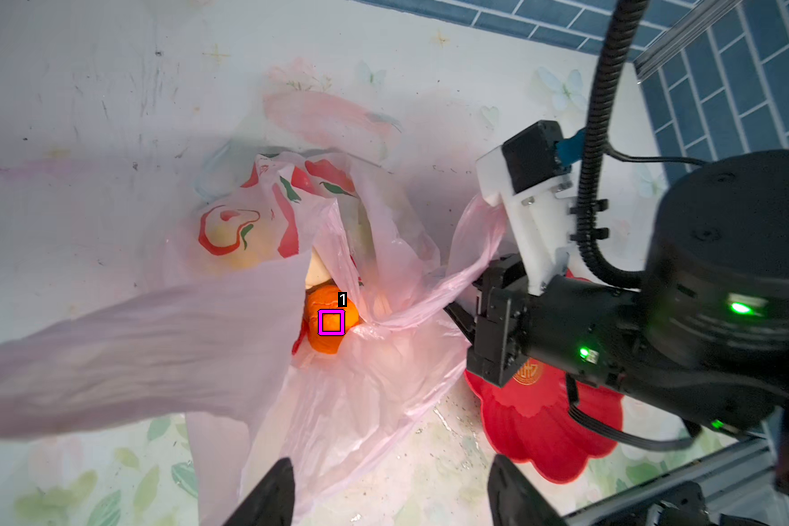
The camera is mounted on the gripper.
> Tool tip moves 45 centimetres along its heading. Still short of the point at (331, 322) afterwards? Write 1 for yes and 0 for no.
0
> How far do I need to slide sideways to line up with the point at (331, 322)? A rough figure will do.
Looks like 6 centimetres to the left.
